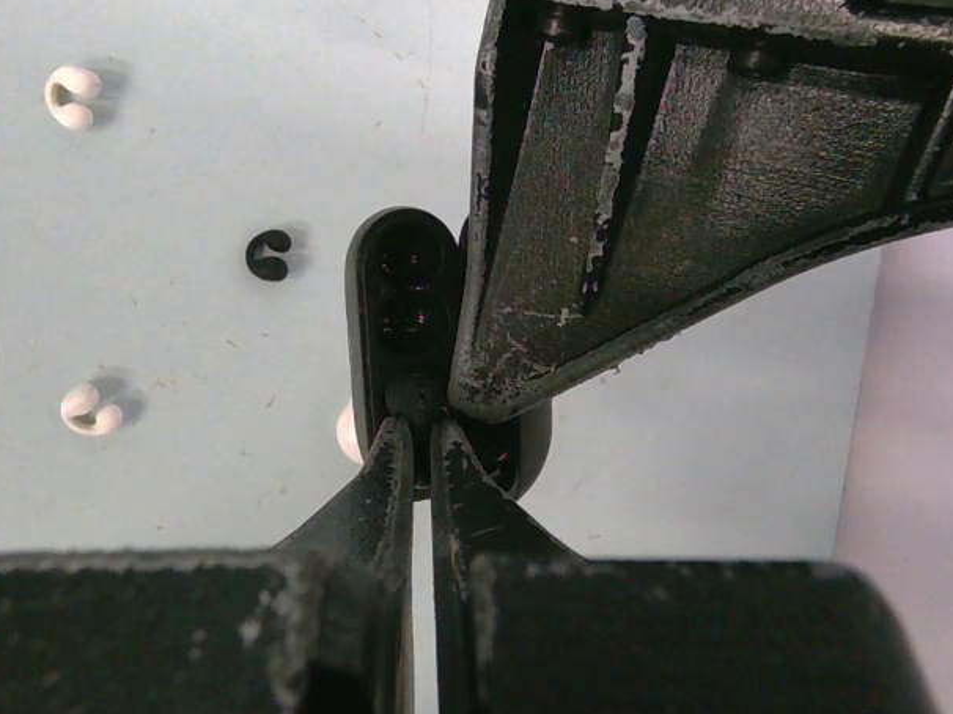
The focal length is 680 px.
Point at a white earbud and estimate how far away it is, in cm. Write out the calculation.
Pixel: (76, 80)
Endpoints: (64, 124), (77, 66)
Size in pixels = √((77 - 64)² + (124 - 66)²) = 59 px
Actual size ≈ 2.7 cm
Distance = focal length · actual size / size in pixels = 680 · 2.7 / 59 = 31.1 cm
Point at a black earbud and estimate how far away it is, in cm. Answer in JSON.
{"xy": [266, 266], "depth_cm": 34.8}
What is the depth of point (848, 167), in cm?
9.0
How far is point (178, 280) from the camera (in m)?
0.339
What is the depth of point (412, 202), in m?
0.381
